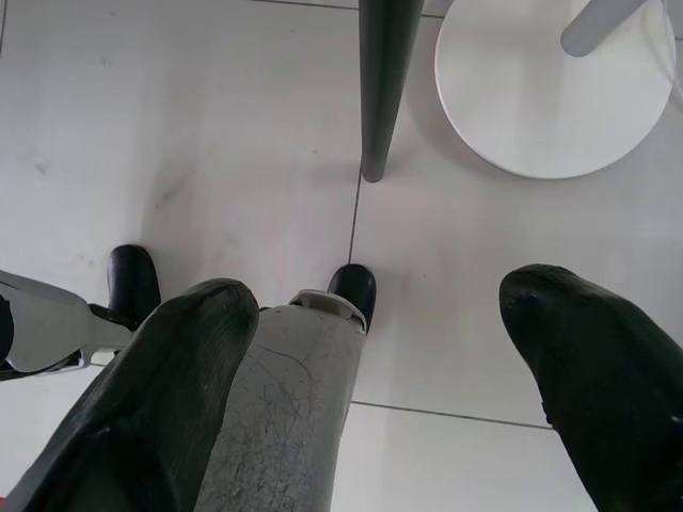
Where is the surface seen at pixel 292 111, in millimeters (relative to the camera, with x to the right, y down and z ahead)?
(-71, -213, 655)

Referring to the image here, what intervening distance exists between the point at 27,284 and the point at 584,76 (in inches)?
27.36

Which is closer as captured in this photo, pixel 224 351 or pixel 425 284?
pixel 224 351

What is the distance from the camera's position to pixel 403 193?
2.119ft

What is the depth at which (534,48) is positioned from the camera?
58.7 cm

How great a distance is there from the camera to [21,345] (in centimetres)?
36.2

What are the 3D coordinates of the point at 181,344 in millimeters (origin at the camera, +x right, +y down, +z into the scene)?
(-25, 15, 69)

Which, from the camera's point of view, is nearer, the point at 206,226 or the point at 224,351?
the point at 224,351

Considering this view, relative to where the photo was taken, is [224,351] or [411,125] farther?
[411,125]

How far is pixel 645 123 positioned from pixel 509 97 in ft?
0.589

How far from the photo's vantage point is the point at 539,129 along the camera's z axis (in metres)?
0.577

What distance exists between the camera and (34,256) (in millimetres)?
670

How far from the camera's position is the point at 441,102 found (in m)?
0.595

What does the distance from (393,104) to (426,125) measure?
346 mm

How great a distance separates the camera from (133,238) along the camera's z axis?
663 millimetres

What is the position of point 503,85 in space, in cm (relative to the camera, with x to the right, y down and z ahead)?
(22.3, -22.6, 58.6)

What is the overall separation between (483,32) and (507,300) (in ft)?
1.996

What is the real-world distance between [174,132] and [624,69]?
647 millimetres

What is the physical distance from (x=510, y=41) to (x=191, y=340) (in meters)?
0.658

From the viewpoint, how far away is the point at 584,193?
61.1 cm

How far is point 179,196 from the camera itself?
662mm
